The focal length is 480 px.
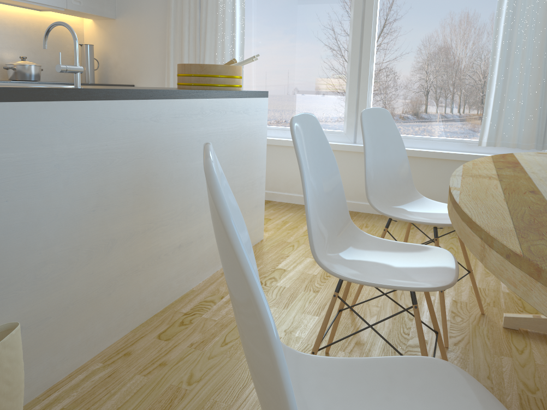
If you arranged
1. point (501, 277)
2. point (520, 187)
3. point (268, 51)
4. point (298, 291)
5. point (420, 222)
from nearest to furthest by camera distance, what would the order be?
1. point (501, 277)
2. point (520, 187)
3. point (420, 222)
4. point (298, 291)
5. point (268, 51)

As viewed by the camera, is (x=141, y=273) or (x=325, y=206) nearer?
(x=325, y=206)

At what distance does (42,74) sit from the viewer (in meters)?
4.24

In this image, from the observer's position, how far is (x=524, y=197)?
1.20 m

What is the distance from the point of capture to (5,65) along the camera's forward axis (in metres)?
3.89

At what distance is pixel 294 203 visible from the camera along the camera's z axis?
414 cm

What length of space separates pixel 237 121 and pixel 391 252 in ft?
4.29

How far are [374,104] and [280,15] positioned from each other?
1.08 meters

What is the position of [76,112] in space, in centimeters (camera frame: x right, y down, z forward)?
(-63, -30, 152)

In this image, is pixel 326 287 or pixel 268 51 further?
pixel 268 51

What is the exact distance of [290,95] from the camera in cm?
405

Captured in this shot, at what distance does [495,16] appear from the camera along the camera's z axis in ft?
11.0

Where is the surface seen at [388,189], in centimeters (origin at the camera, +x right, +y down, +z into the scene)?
(53, -7, 222)

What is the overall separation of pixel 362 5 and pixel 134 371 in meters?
3.12

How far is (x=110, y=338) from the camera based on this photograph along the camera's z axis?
6.04 ft

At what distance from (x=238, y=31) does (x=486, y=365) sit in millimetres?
3143

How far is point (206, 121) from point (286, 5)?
208 cm

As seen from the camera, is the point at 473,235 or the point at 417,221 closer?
the point at 473,235

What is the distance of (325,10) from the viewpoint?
3793 millimetres

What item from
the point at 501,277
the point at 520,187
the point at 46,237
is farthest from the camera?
the point at 46,237

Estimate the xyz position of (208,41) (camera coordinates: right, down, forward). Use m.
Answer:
(-0.55, -1.38, 4.01)

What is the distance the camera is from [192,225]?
230 cm

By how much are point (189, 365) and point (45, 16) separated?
12.2 feet
